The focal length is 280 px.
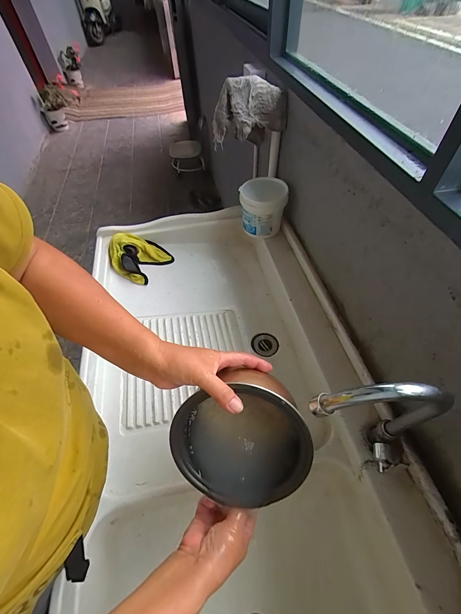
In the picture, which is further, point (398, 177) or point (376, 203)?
point (376, 203)

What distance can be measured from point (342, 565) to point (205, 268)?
2.404ft

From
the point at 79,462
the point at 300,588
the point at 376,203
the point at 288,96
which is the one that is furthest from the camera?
the point at 288,96

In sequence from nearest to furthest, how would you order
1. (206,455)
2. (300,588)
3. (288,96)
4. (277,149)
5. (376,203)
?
(206,455) → (376,203) → (300,588) → (288,96) → (277,149)

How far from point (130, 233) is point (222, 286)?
0.315 metres

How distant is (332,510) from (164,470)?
33.9 cm

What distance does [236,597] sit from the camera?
52.1 centimetres

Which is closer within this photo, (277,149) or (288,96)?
(288,96)

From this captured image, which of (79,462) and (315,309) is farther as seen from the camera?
(315,309)

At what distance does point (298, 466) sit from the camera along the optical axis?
1.113 feet

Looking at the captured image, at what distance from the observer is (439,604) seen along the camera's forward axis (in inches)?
14.27

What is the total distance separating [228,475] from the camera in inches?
14.44

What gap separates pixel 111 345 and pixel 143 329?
0.130 ft

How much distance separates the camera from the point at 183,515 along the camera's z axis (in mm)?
544

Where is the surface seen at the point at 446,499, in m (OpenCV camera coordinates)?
(0.306, 0.273, 0.399)

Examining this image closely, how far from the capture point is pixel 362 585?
19.43 inches

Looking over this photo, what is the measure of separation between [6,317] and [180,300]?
552 mm

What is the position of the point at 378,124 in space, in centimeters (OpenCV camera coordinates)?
(23.5, -29.0, 44.5)

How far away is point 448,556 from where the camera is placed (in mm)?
385

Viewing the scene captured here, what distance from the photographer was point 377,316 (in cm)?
48.7

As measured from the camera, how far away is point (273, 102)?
0.659 m

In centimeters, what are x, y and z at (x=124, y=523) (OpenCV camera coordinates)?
(-18.8, 38.3, 49.1)

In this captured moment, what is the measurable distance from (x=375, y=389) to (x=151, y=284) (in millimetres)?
623
